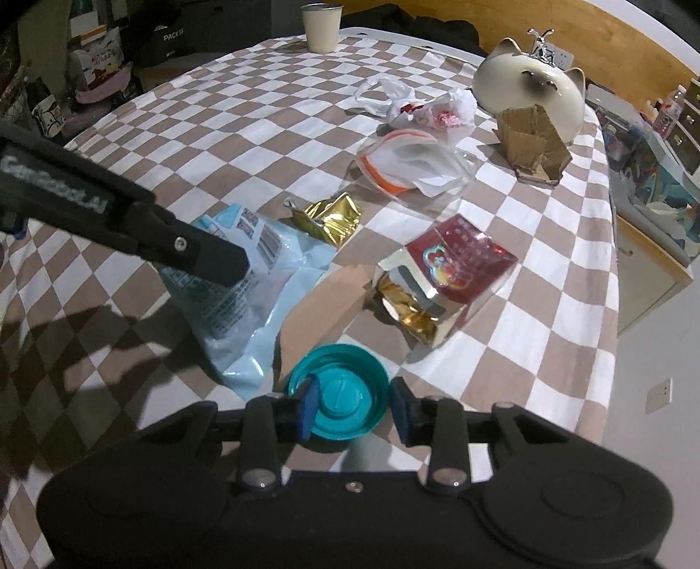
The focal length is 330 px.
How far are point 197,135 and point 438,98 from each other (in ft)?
0.872

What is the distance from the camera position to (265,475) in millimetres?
56

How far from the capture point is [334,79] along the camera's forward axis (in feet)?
1.344

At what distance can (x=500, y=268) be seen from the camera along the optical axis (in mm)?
193

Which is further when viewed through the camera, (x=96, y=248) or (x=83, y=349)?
(x=96, y=248)

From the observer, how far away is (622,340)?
940mm

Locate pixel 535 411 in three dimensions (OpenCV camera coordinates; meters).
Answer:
(0.107, 0.064, 0.167)

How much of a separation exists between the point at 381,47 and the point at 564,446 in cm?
70.7

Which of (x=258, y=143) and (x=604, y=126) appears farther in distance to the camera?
(x=604, y=126)

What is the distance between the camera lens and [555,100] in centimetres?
30.9

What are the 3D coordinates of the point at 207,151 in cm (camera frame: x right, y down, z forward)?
(-15.6, -15.9, 28.8)

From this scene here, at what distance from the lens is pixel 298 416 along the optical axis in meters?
0.099

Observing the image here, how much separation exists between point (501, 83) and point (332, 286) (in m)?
0.388

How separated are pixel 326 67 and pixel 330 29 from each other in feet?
0.427

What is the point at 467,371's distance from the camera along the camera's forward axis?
7.14 inches

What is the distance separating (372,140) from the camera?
0.308 m

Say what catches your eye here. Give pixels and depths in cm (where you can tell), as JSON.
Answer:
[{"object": "pale blue bag", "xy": [248, 282]}, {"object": "checked worktop", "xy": [219, 113], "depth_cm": 34.0}, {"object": "teal lid", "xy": [338, 395], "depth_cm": 14.3}]

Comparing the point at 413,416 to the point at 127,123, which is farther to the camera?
the point at 127,123
